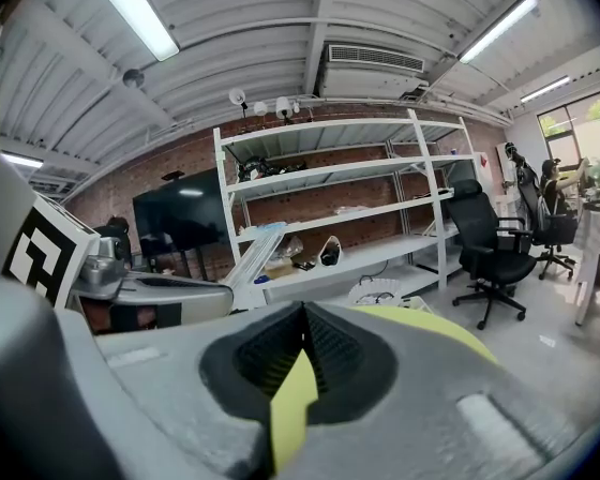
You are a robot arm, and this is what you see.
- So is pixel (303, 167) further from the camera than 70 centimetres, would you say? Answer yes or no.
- yes
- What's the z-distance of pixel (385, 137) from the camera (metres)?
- approximately 1.671 metres
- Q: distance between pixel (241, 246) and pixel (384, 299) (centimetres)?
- approximately 157.7 centimetres
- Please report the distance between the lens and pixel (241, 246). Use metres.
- approximately 1.892 metres
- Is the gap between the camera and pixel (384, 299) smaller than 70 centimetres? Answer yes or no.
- no
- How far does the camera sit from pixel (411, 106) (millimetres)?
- approximately 1784 millimetres
